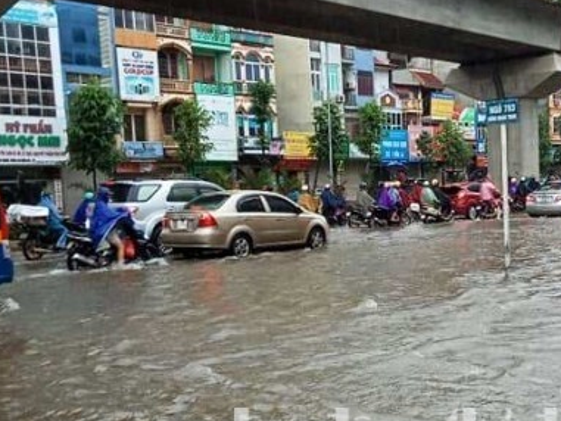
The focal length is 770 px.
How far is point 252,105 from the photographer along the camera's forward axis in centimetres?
4115

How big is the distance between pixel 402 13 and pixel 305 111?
2696cm

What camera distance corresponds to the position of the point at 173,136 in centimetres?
3917

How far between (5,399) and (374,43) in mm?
18614

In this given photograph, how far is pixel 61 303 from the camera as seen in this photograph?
10.7m

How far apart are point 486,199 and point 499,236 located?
8764mm

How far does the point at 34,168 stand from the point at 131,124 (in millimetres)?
5737

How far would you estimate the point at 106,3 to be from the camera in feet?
59.6

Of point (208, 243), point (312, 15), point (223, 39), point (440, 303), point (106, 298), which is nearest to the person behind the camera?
point (440, 303)

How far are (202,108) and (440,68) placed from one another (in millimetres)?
28859

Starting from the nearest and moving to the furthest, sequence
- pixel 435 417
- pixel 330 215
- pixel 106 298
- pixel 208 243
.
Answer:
pixel 435 417
pixel 106 298
pixel 208 243
pixel 330 215

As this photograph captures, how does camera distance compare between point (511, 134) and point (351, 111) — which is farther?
point (351, 111)

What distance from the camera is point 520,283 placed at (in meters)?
10.7

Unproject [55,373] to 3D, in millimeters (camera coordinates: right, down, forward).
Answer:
(-1866, 1351, 6833)

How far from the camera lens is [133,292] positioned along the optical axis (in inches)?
456

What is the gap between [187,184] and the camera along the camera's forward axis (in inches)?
746

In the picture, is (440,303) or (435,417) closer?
(435,417)

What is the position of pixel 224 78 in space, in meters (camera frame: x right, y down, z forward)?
(-2.99, -7.15, 42.13)

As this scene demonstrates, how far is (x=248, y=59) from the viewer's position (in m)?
43.1

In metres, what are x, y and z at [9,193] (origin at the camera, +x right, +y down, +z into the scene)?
(-11.06, -0.75, 33.29)

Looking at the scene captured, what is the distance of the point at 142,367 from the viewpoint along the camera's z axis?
22.5 ft

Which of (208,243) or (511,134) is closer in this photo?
(208,243)

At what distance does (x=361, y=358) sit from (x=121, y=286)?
642cm
